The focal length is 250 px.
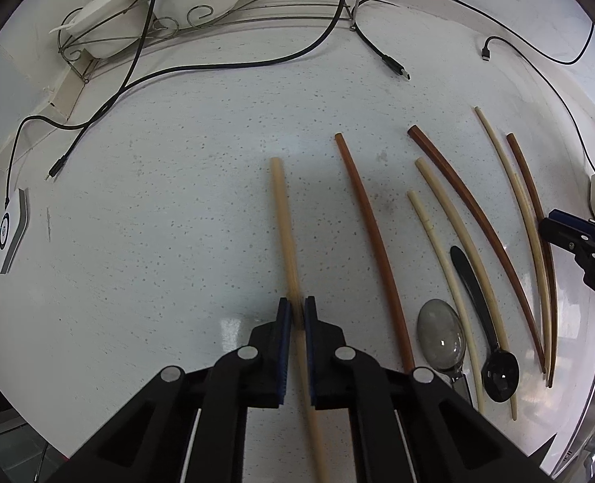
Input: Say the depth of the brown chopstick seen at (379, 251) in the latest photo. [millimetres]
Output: About 137 millimeters.
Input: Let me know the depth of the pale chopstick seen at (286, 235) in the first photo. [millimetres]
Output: About 141 millimeters.
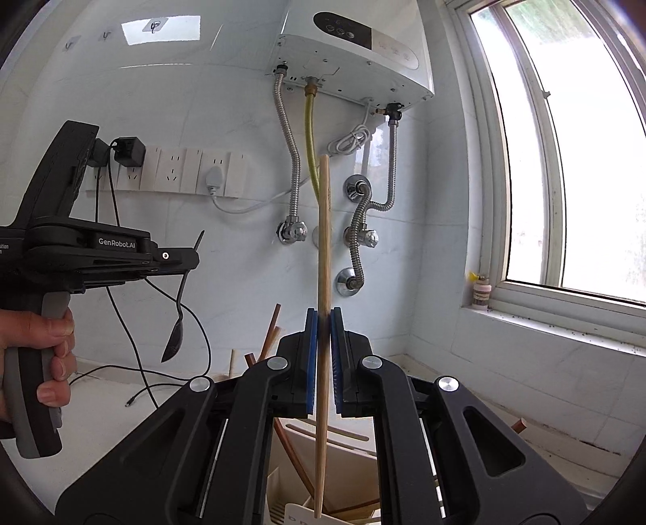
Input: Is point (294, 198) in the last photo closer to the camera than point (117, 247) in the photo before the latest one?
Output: No.
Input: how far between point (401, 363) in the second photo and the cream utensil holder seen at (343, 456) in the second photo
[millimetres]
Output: About 533 millimeters.
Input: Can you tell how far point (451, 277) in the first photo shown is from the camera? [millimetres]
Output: About 135 millimeters.
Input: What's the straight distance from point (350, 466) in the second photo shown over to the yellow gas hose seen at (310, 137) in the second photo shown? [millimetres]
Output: About 491 millimeters.
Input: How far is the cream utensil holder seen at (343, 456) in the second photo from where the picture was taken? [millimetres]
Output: About 154 millimeters.
